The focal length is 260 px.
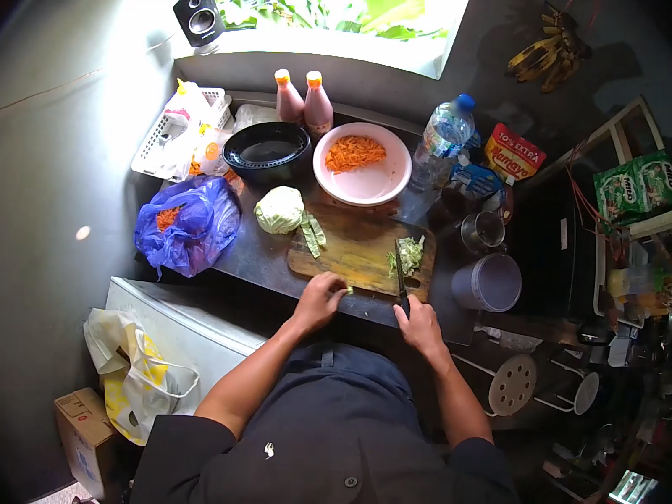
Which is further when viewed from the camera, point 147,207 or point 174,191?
point 174,191

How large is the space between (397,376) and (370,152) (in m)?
0.542

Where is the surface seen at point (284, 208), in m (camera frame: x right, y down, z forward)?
(-0.116, -0.099, 0.568)

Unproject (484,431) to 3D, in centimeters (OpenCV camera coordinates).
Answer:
(27.5, 32.9, 33.0)

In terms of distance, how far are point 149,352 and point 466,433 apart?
703mm

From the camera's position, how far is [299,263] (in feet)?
1.982

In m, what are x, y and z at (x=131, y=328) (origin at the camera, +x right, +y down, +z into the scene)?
(-0.457, 0.171, 0.423)

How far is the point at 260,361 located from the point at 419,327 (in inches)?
12.20

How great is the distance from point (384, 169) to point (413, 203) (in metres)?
0.217

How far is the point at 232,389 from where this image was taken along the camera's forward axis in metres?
0.343

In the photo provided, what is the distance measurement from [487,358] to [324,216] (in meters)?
1.542

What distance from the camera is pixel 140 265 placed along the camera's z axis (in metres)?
0.711

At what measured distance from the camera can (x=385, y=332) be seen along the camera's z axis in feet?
2.993

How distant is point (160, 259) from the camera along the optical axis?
487 mm

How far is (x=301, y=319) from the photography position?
480mm

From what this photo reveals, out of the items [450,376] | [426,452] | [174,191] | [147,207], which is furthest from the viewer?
[174,191]

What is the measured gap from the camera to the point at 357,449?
0.222 m

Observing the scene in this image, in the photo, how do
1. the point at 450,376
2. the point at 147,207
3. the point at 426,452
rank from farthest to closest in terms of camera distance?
the point at 147,207, the point at 450,376, the point at 426,452

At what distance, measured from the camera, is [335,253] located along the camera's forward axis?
60.6 cm

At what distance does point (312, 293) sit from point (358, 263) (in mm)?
147

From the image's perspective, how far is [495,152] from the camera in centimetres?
46.5

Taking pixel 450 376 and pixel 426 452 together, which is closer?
pixel 426 452
